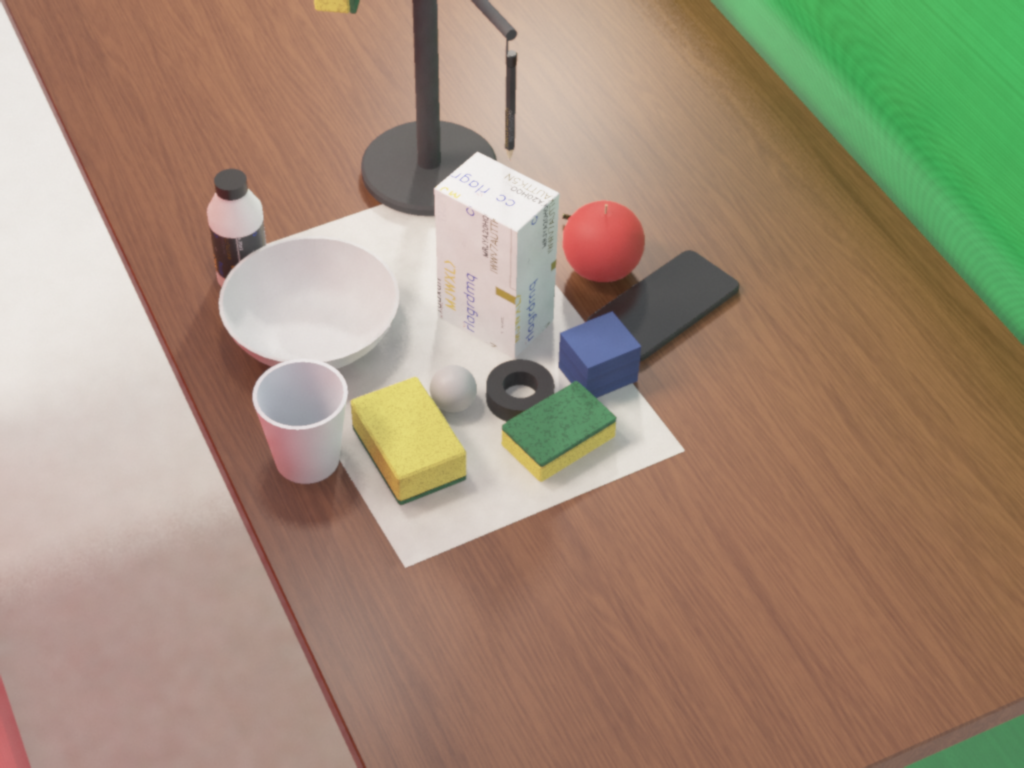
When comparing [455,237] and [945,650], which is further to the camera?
[455,237]

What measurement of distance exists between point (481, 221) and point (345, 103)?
40.8 centimetres

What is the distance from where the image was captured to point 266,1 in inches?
79.28

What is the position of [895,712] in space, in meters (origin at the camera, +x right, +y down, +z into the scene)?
(0.303, 0.259, 1.399)

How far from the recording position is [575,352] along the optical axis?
1590mm

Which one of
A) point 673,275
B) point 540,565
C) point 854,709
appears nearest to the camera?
point 854,709

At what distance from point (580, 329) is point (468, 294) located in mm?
109

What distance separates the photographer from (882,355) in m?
1.658

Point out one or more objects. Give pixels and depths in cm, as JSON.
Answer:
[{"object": "pencil", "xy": [510, 102], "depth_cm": 156.8}, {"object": "bowl", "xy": [309, 301], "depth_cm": 168.7}]

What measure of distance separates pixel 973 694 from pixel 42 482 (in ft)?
5.615

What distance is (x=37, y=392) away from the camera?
285.1 centimetres

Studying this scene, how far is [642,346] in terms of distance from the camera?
164.9 cm

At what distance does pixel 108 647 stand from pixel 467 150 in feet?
3.529

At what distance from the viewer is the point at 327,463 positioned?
1.532m

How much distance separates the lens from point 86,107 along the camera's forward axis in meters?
1.884

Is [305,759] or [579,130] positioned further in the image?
[305,759]

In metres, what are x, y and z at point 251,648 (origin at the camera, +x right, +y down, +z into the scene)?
(-0.372, 0.378, 2.530)

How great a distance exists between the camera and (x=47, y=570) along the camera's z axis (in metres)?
2.617
